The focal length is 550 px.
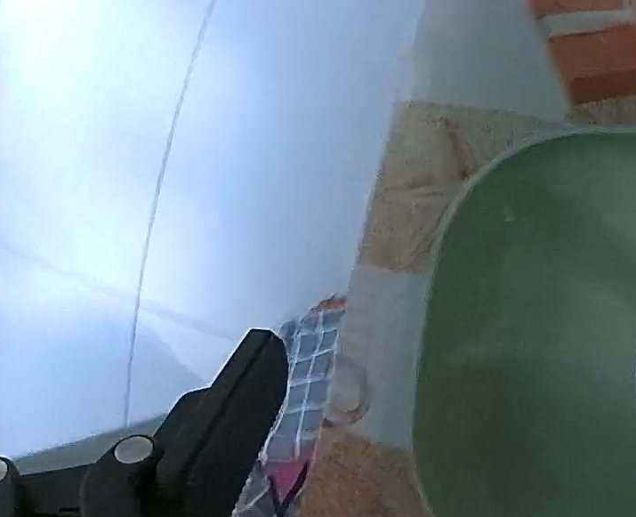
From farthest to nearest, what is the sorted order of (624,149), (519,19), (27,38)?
(27,38)
(519,19)
(624,149)

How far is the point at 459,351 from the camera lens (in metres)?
0.179

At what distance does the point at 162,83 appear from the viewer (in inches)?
40.09

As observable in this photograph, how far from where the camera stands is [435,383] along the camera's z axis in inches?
6.98

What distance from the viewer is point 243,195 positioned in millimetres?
914

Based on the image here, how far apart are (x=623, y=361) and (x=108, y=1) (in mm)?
1307

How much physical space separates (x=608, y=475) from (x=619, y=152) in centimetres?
11.0

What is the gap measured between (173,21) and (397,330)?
1.019 metres

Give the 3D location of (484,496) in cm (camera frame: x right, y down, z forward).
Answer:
(5.2, 8.3, 16.9)

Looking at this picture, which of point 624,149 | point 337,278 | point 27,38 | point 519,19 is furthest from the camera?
point 27,38

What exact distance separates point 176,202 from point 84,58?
0.488 m

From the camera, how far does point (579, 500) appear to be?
0.159 m

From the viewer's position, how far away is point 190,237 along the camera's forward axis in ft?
3.126

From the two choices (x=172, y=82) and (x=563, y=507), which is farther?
(x=172, y=82)

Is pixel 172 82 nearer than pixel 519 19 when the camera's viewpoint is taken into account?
No

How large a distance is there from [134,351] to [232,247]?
29.8cm

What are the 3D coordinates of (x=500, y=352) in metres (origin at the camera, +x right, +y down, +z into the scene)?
(0.060, 0.033, 0.177)

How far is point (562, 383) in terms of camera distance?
169 mm

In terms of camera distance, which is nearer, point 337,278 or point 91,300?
point 337,278

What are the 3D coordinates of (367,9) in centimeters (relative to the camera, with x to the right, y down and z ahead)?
(6.9, -41.2, 84.9)

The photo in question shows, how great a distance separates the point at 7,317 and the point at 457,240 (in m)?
1.340

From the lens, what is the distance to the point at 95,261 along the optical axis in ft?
3.473

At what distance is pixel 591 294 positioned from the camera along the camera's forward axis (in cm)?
16.6
